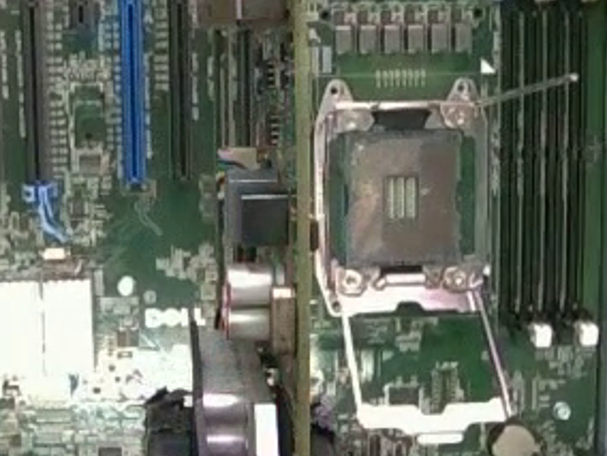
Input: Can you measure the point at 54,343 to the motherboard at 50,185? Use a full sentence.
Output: A straight line from the point at 54,343 to the motherboard at 50,185 would be 6.9 centimetres long.
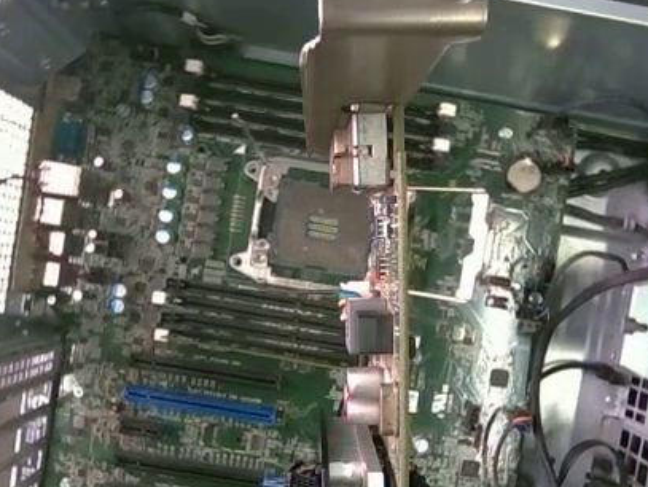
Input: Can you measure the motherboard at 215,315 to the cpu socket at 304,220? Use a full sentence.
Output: A straight line from the motherboard at 215,315 to the cpu socket at 304,220 would be 7.8 centimetres long.
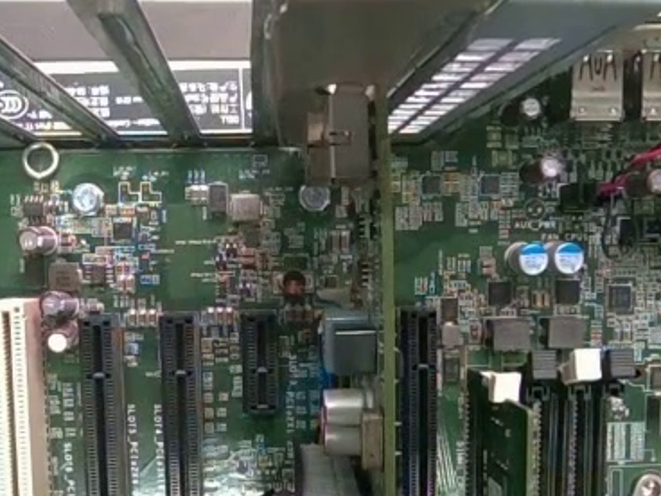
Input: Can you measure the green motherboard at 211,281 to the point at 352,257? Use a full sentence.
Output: A straight line from the green motherboard at 211,281 to the point at 352,257 would be 3.8 centimetres long.
